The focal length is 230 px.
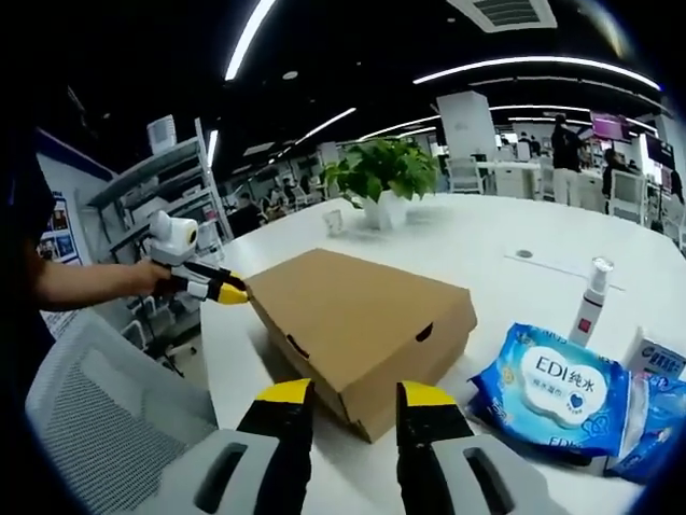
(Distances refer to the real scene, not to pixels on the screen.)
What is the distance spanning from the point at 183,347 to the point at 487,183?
4.214 metres

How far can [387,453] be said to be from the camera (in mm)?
146

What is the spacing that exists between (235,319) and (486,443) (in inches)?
19.65

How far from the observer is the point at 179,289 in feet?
0.925

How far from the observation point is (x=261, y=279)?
12.94 inches

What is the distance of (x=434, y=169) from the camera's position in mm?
687

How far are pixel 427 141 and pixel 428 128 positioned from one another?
0.369 m

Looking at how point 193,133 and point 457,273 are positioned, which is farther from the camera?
point 193,133

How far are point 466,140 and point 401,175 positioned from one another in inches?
199.07

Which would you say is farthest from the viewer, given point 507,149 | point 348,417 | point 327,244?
point 507,149

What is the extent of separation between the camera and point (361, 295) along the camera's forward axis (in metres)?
0.226

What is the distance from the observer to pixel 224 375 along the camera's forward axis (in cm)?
29.0

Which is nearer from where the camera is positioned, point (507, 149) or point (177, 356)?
point (177, 356)

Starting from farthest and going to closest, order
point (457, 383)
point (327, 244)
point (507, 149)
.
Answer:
point (507, 149) > point (327, 244) > point (457, 383)

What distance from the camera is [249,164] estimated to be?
5.776 metres

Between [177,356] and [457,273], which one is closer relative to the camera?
[457,273]

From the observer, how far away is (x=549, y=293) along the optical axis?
0.250 metres

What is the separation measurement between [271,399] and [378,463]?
0.148 metres

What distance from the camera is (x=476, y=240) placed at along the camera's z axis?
19.40 inches

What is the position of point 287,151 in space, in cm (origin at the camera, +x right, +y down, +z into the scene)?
(-160.6, -303.9, 587.5)

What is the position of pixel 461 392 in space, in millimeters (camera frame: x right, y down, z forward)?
(121, 137, 180)

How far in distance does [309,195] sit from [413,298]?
219.40 inches

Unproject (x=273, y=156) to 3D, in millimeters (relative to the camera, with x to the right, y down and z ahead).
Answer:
(-2004, -2895, 5858)
